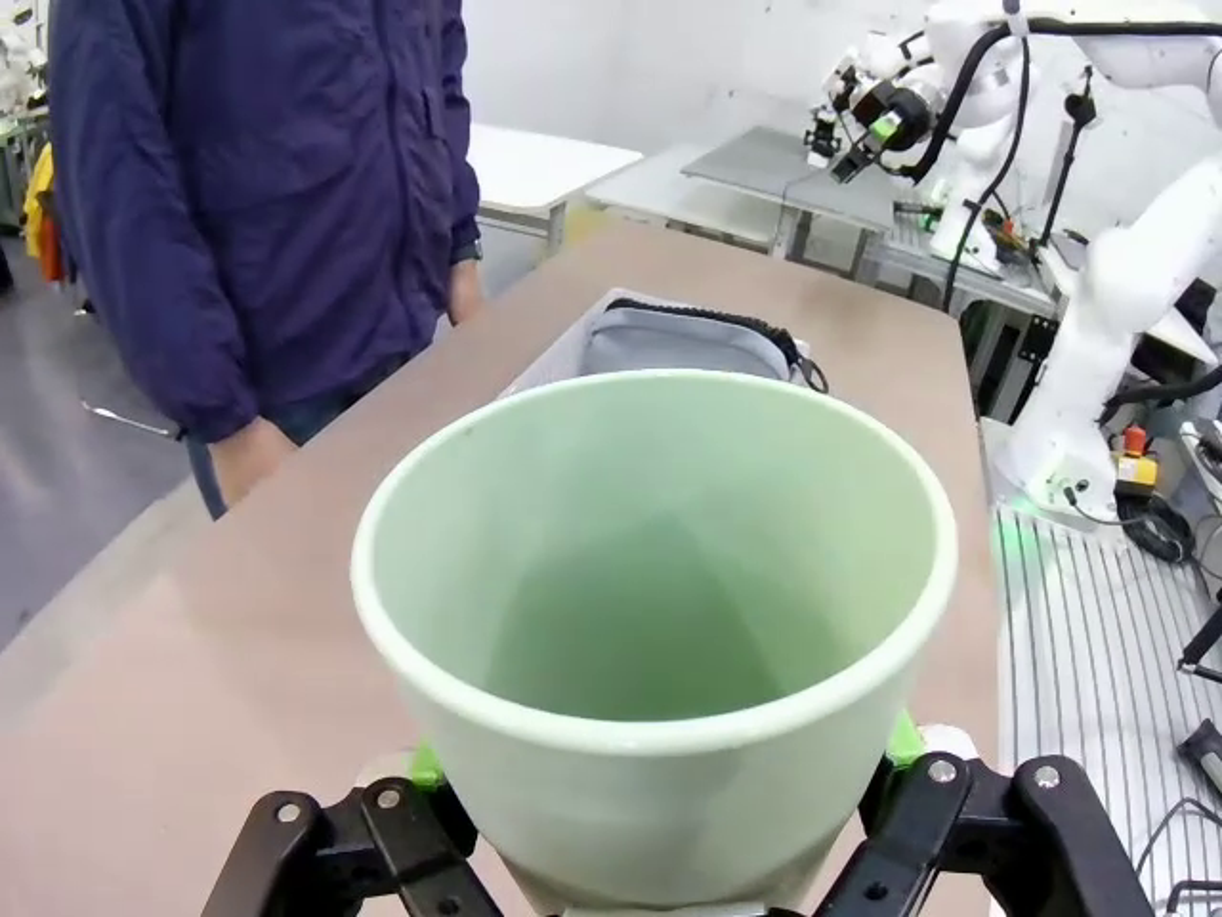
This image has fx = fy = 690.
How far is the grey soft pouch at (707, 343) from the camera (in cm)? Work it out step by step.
Real size ≈ 19.3 cm
Edge pixels: (591, 335), (799, 351)
Size in pixels = sqrt((799 - 591)^2 + (351 - 335)^2) = 209 px
Depth = focal length * real size / size in pixels = 690 * 19.3 / 209 = 63.7 cm
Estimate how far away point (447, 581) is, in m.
0.107
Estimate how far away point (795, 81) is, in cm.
301.0
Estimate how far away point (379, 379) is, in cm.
70.1
